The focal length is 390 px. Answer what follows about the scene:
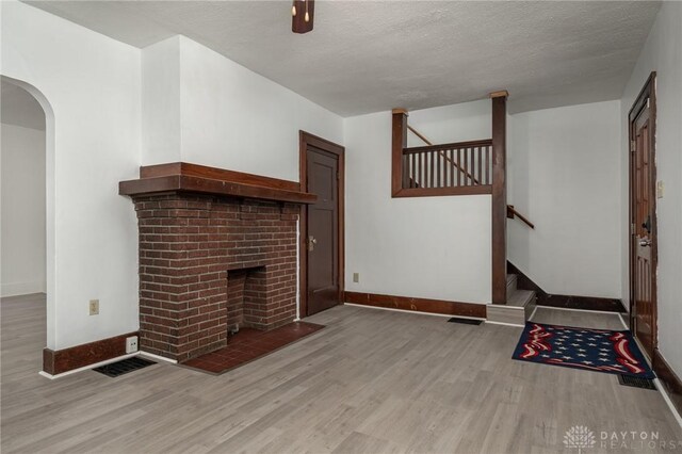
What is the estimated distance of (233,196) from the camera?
3.35 metres

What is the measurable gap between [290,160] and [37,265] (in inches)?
189

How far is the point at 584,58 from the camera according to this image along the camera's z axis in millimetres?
3422

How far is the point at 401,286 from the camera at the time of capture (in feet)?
16.3

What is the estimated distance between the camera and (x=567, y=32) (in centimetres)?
296

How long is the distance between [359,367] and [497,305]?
2.11 meters

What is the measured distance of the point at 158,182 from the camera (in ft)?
9.45

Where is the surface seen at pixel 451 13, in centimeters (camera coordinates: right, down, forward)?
(77, -149, 269)

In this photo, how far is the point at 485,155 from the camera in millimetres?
4598

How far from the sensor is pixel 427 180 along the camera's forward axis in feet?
16.6

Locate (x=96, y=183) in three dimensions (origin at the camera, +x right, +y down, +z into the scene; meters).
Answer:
(-1.89, -0.33, 2.98)

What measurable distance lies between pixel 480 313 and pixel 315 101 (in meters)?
3.17

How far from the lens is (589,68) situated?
12.0 ft

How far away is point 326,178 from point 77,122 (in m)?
2.79

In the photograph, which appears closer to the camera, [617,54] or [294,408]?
[294,408]

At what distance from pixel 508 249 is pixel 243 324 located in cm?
373

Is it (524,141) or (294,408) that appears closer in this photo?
(294,408)

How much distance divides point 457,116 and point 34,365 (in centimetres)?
556

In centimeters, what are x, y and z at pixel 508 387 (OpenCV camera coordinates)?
(111, 106, 255)

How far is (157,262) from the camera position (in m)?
3.12

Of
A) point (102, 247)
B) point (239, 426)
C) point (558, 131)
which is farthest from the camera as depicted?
point (558, 131)

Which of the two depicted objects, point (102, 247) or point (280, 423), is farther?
point (102, 247)

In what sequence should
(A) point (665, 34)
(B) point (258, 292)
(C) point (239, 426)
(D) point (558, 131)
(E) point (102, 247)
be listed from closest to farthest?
(C) point (239, 426)
(A) point (665, 34)
(E) point (102, 247)
(B) point (258, 292)
(D) point (558, 131)
